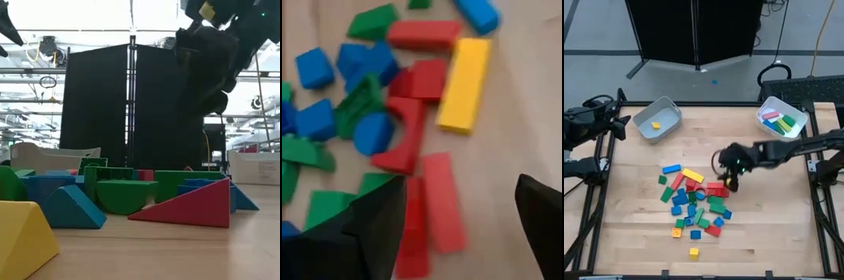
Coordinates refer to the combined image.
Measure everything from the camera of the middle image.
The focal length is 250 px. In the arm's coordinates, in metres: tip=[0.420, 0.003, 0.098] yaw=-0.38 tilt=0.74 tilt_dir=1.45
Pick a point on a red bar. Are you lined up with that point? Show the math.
Red bar: pixel (444, 203)
Spot straight below the gripper: (482, 206)
Offset right in the picture ≈ -0.029 m
Offset up in the picture ≈ 0.002 m
Picture right, in the arm's axes = (cos(yaw), sin(yaw)) = (cos(-0.38), sin(-0.38)) = (0.929, -0.371)
Picture up, in the arm's axes = (-sin(yaw), cos(yaw)) = (0.371, 0.929)
Move = offset right × picture right + offset up × picture up = -0.029 × (0.929, -0.371) + 0.002 × (0.371, 0.929) = (-0.026, 0.013) m
Goal = tip + move = (0.420, 0.003) + (-0.026, 0.013) = (0.394, 0.016) m
Length of the move = √((-0.026)² + 0.013²) = 0.029 m
Lined up (within 0.02 m)? 0.029 ≥ 0.02, so no
